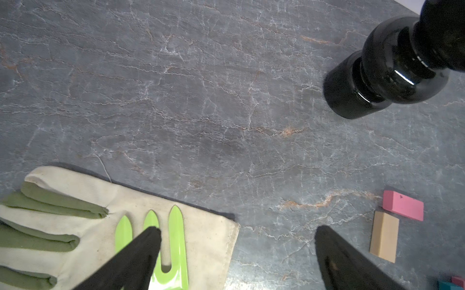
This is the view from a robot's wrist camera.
<question>how far is the hand from the pink block @ (398, 202) at the finger tips
No need to be exact.</question>
<answer>12 in</answer>
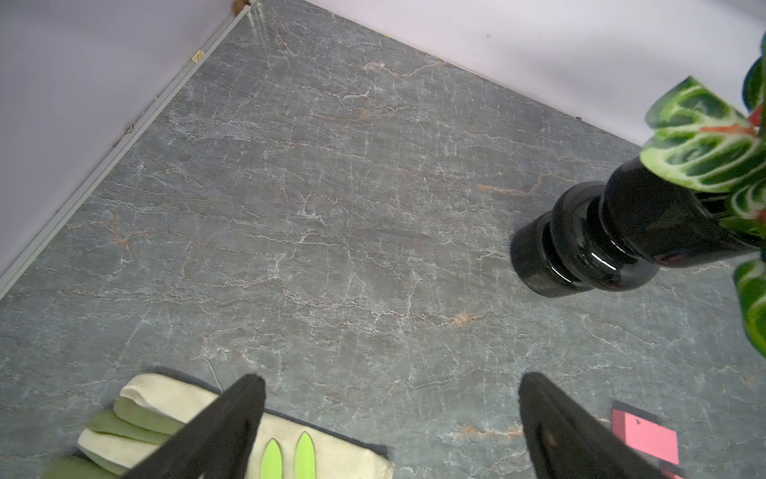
<question>how far is the hand from the pink block @ (650, 438) at the finger tips
No need to be exact.</question>
<answer>14 in</answer>
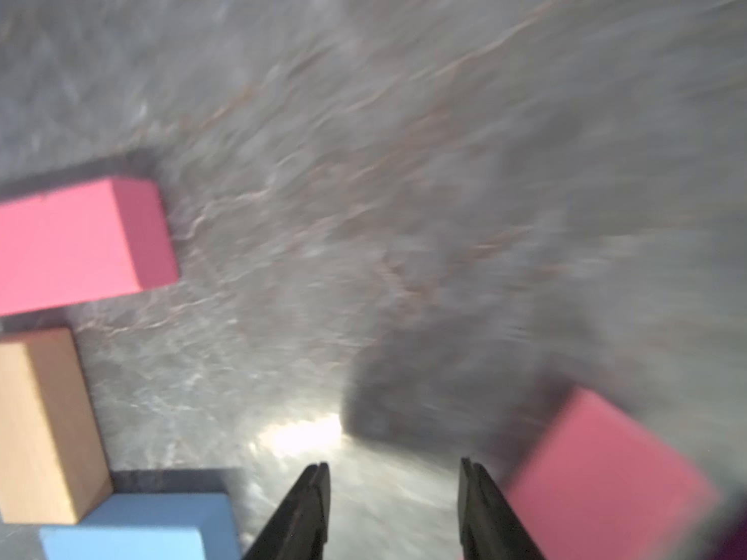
<question>how far is the hand from the light blue block @ (151, 551) at the finger tips
No need to be exact.</question>
<answer>3 in</answer>
